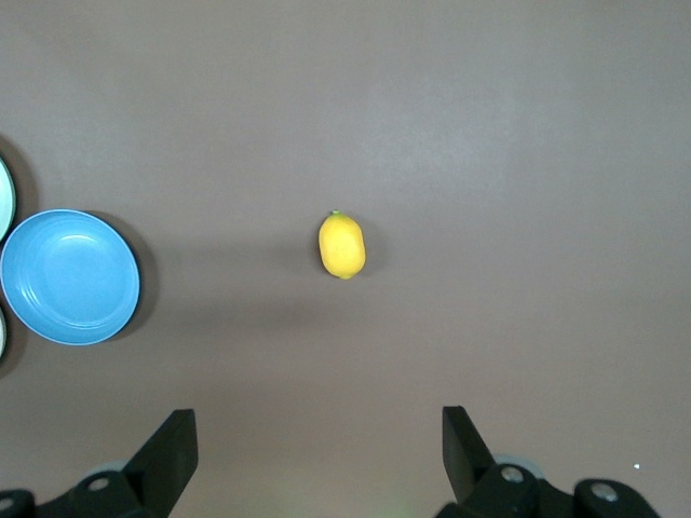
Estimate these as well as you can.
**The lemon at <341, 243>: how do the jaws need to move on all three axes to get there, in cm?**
For the tool tip to get to the lemon at <341, 243>, move it 0.6 centimeters to the right, 3.9 centimeters up and 37.8 centimeters forward.

